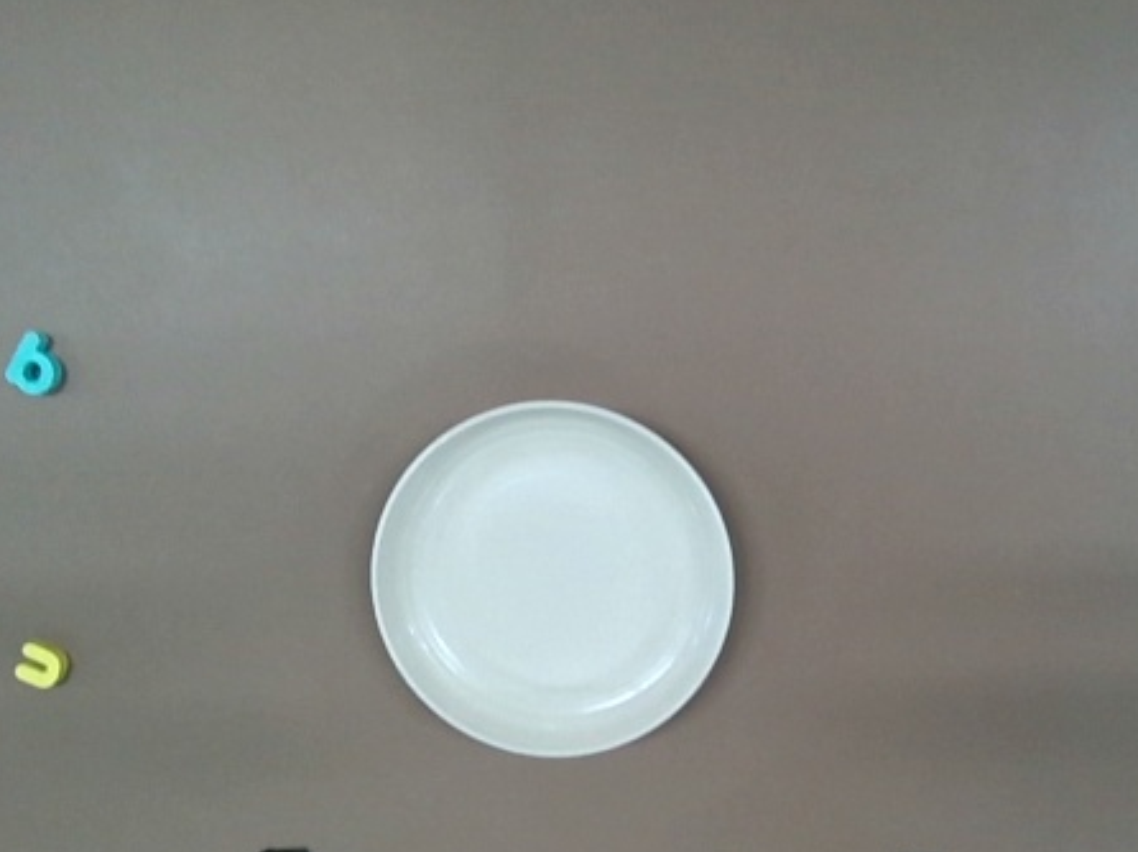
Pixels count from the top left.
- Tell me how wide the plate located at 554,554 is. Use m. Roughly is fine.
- For the plate located at 554,554, the width is 0.20 metres.
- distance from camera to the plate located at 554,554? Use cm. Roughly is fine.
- From where the picture was taken, the plate located at 554,554 is about 56 centimetres away.
